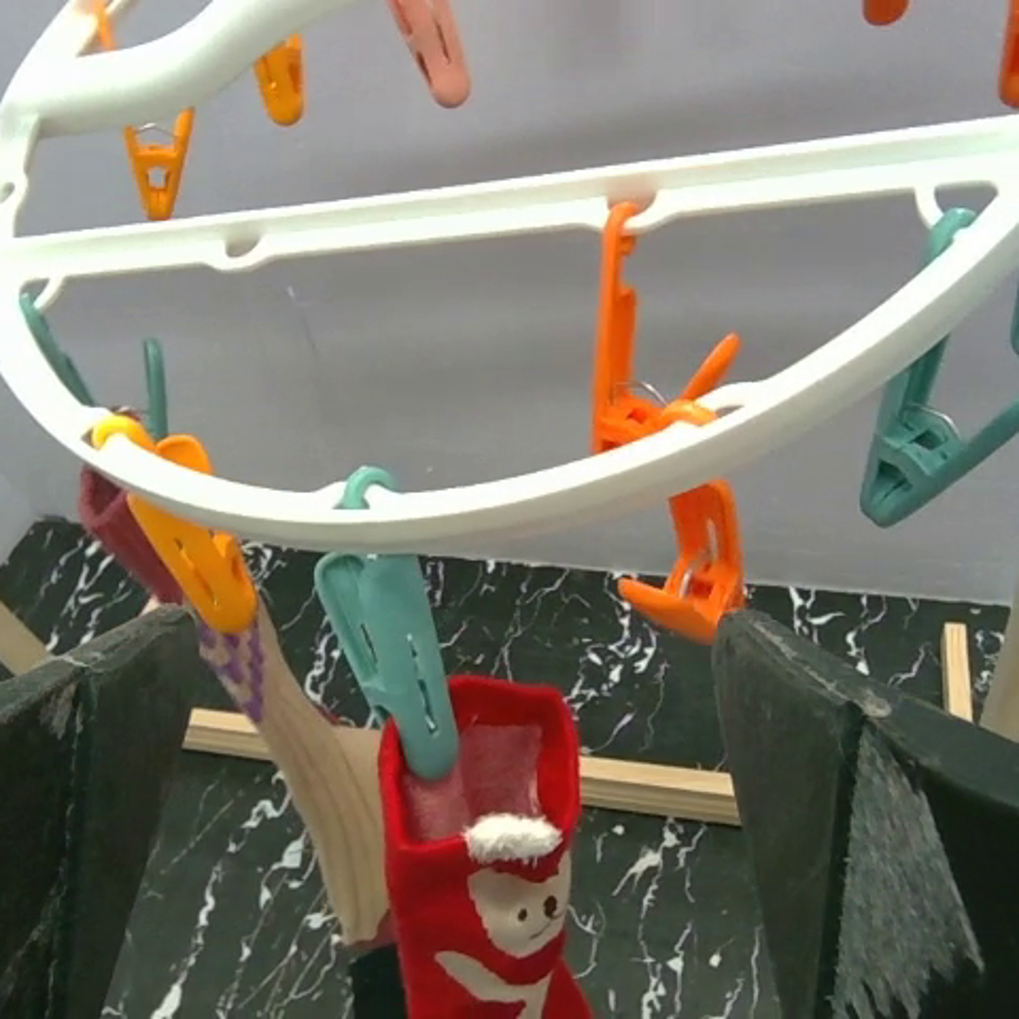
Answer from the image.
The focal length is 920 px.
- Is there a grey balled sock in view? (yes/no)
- no
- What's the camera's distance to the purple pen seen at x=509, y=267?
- I can't find the purple pen in this picture.
